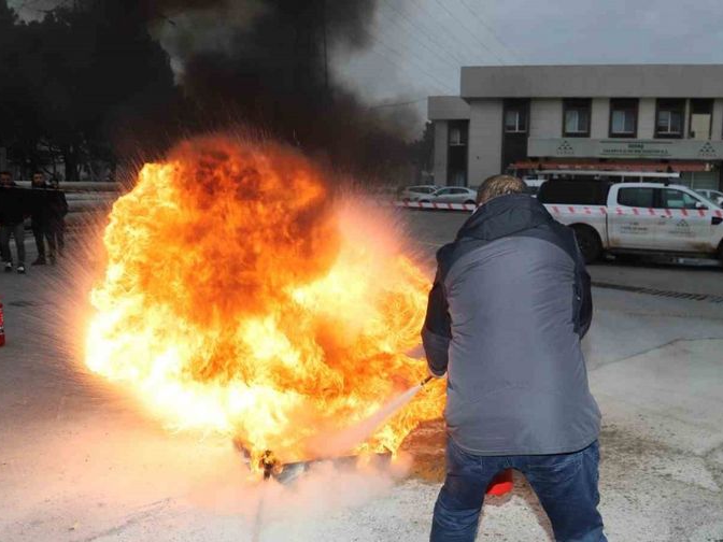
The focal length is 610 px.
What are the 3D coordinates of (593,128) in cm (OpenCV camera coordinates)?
(1358, -836, 3507)

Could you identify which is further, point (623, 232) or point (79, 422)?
point (623, 232)

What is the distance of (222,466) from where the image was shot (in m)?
3.92

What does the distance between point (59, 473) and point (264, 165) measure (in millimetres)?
2283

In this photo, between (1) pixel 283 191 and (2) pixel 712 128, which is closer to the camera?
(1) pixel 283 191

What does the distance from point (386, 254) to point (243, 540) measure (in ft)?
9.77

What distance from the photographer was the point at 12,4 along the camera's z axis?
3.60 metres

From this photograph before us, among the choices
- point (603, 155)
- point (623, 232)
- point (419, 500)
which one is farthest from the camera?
point (603, 155)

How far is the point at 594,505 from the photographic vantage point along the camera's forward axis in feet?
7.42

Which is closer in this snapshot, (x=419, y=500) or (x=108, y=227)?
(x=419, y=500)

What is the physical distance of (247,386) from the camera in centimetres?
373

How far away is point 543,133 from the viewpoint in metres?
35.8

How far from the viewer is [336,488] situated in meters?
3.60

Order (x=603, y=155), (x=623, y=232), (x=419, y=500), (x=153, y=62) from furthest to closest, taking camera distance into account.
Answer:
(x=603, y=155)
(x=623, y=232)
(x=153, y=62)
(x=419, y=500)

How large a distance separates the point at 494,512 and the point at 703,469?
155 centimetres

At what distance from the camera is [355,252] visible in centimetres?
451

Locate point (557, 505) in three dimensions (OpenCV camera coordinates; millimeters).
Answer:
(730, 874, 2232)

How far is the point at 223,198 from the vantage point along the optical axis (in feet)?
12.5

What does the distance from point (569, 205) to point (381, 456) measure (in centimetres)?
1094

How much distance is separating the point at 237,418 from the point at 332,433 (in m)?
0.60

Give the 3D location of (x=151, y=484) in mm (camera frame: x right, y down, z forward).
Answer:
(-1250, 1273, 3729)

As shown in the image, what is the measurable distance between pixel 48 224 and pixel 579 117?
103 ft

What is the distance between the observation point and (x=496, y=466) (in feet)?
7.30
